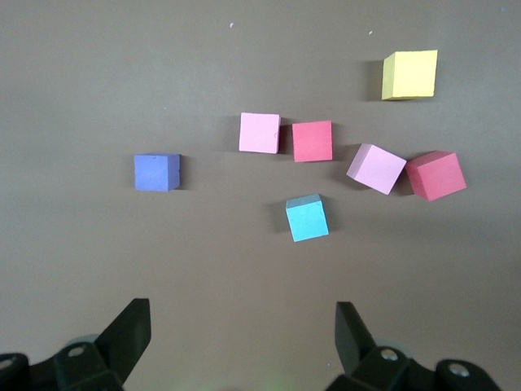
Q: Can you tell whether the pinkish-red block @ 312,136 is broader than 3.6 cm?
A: yep
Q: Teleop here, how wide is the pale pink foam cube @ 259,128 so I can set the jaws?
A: 6.0 cm
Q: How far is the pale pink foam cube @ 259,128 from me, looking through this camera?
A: 49.4 cm
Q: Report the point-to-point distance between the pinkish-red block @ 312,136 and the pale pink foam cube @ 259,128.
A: 8.4 cm
